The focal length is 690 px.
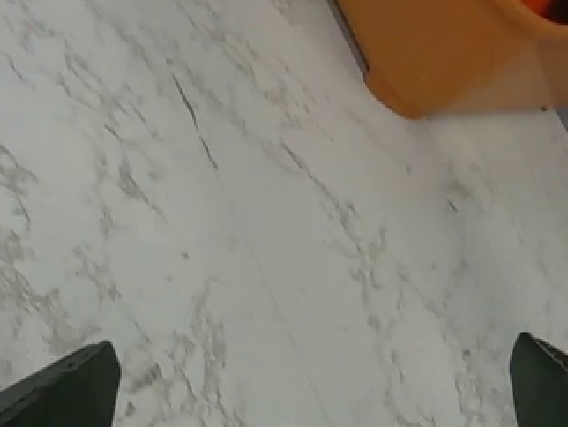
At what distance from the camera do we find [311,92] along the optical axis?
622mm

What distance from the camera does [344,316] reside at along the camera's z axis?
521mm

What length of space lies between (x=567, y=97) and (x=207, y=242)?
523 mm

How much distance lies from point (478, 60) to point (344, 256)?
205mm

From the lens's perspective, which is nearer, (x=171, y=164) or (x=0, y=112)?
(x=0, y=112)

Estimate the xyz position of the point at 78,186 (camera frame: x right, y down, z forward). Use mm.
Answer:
(-133, -17, 457)

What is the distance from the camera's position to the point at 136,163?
0.489 metres

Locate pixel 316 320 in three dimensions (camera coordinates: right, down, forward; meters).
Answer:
(0.024, 0.079, 0.505)

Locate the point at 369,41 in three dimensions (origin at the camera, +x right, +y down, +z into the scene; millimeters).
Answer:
(80, -160, 654)

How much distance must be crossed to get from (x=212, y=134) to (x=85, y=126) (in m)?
0.098

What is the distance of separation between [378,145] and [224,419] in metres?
0.307

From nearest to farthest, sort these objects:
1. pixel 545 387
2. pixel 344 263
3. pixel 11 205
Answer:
1. pixel 545 387
2. pixel 11 205
3. pixel 344 263

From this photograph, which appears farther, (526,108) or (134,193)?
(526,108)

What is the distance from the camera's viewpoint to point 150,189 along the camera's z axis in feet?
1.590

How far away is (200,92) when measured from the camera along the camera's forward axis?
55.2 centimetres

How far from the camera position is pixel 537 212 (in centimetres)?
72.3

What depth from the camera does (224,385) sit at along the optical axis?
442mm

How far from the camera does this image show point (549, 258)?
0.697 metres

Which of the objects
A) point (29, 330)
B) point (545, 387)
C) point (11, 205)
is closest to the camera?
point (545, 387)

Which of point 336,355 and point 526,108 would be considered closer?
point 336,355

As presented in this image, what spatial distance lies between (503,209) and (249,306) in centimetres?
33.4

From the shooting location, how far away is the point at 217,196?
51.3cm

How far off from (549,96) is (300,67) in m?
0.307
